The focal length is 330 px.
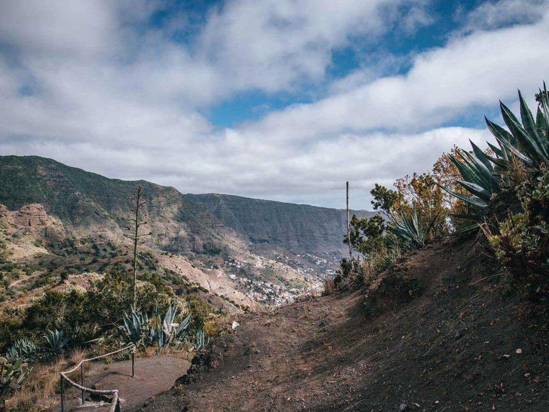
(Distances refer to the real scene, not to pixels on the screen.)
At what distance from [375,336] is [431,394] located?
7.99 feet

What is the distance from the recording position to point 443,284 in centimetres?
576

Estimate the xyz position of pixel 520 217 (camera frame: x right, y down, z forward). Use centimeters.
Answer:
(286, 13, 369)

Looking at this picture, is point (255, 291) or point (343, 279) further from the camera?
point (255, 291)

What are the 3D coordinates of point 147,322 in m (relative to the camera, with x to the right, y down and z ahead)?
(-4.69, 4.30, 12.19)

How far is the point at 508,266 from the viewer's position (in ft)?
11.6

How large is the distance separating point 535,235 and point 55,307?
1771cm

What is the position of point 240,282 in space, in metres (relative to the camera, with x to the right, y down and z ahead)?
(-8.19, 18.51, 79.42)

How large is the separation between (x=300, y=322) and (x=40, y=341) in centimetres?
1251

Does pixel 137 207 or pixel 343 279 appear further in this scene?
pixel 137 207

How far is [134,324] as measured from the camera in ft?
40.0

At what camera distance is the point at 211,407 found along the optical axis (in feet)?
19.1

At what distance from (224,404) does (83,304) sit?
12095mm

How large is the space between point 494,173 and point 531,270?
12.4 ft

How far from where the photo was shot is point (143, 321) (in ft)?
41.6

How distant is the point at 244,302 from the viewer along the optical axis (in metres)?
56.1

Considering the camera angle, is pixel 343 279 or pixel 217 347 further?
pixel 343 279

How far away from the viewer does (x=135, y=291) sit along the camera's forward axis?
1598cm

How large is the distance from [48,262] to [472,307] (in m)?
55.7

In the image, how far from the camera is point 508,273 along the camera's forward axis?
13.4 ft

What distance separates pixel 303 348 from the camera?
7.06 m

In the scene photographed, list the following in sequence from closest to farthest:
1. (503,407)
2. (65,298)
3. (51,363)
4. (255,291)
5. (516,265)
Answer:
(503,407)
(516,265)
(51,363)
(65,298)
(255,291)

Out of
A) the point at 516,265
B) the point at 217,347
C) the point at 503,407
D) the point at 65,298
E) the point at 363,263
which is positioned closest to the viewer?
the point at 503,407
